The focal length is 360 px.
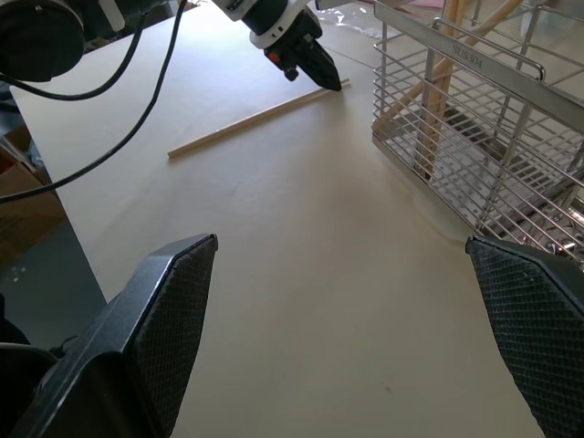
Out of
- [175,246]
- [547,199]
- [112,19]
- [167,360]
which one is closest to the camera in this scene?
[167,360]

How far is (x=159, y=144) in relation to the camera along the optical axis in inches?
16.31

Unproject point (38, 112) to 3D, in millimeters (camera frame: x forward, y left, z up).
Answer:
(502, 352, 151)

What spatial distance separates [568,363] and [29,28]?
0.341 metres

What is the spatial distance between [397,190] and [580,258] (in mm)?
139

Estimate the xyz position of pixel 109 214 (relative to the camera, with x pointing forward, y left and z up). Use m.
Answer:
(0.351, 0.176, 0.004)

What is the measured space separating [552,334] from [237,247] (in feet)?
0.826

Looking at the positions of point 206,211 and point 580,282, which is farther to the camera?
point 206,211

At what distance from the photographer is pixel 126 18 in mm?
301

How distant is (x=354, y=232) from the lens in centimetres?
29.3

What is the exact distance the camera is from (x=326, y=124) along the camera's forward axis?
396 mm

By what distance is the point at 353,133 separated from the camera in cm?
37.8

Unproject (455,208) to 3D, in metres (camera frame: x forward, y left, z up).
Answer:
(0.278, -0.131, 0.008)

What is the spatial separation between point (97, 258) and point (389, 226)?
0.838 feet

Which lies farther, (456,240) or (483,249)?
(456,240)

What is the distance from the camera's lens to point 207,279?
9.5 cm

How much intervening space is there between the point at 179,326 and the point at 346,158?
30.4 cm

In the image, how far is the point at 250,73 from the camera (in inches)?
19.38

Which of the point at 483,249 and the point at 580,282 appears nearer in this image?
the point at 580,282

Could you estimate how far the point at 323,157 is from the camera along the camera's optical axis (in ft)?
1.184

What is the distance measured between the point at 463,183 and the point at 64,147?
1.466 feet

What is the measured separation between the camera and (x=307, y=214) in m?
0.314

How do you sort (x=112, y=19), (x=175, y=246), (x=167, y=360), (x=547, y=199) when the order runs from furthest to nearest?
1. (x=112, y=19)
2. (x=547, y=199)
3. (x=175, y=246)
4. (x=167, y=360)
